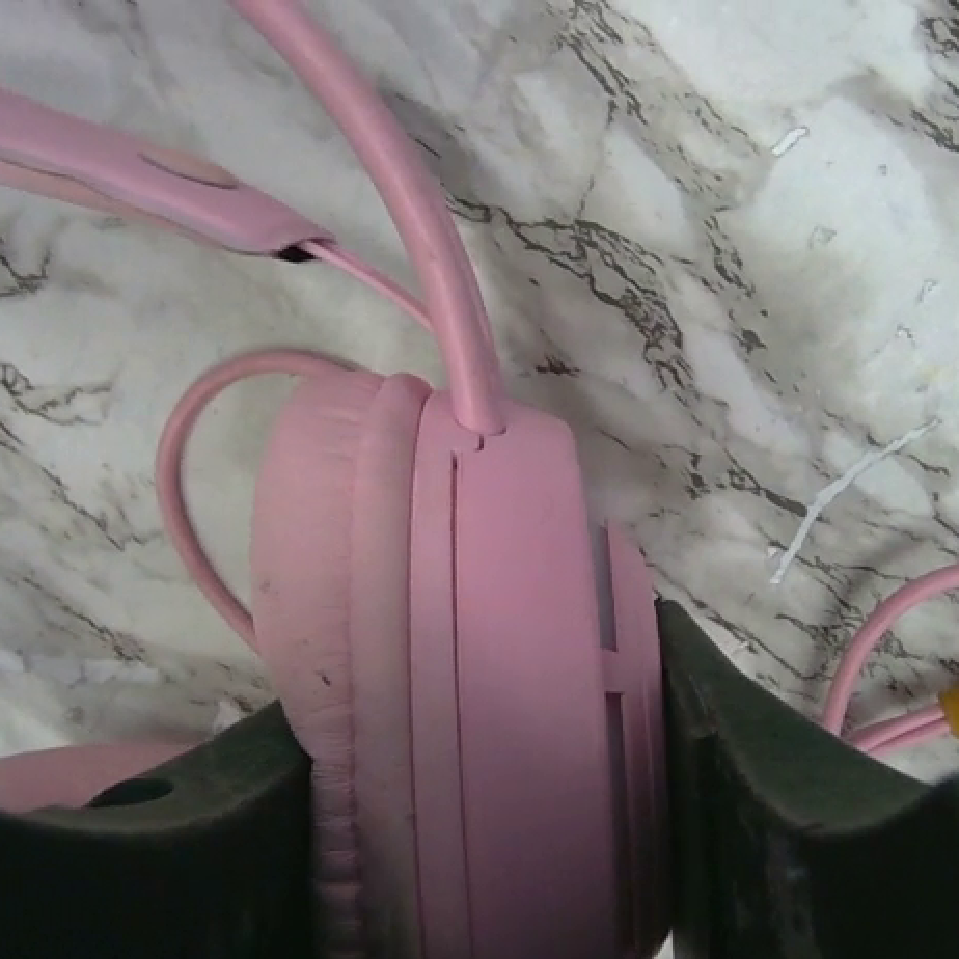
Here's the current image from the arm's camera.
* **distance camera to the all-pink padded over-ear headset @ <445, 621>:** 93 millimetres.
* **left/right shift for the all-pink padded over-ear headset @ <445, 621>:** 8 millimetres to the left.
